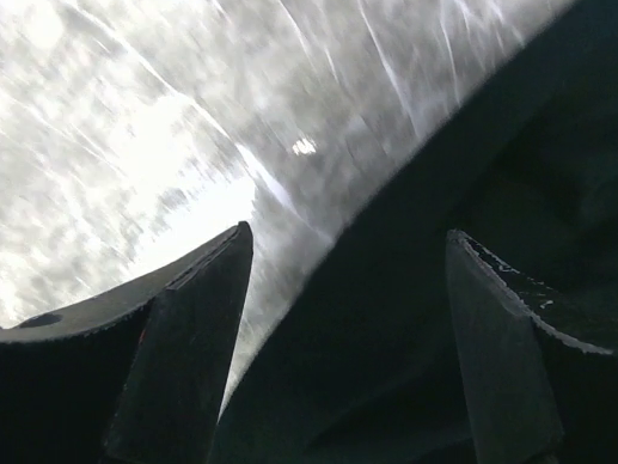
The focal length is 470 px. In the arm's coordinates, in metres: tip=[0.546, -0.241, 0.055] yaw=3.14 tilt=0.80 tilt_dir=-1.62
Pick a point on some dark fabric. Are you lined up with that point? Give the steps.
Dark fabric: at (603, 150)
Where the gripper would land if it went straight down: (347, 221)
Gap right in the image ≈ 0.097 m
Gap up in the image ≈ 0.029 m
Image right, in the arm's axes = (cos(yaw), sin(yaw)) = (cos(3.14), sin(3.14)) = (-1.000, 0.002)
Image up, in the arm's axes = (-sin(yaw), cos(yaw)) = (-0.002, -1.000)
Move = gap right × image right + gap up × image up = 0.097 × (-1.000, 0.002) + 0.029 × (-0.002, -1.000) = (-0.097, -0.029) m
Goal = tip + move = (0.546, -0.241) + (-0.097, -0.029) = (0.449, -0.270) m
Distance to move = √((-0.097)² + (-0.029)²) = 0.101 m
Lined up (within 0.02 m)? 0.101 ≥ 0.02, so no
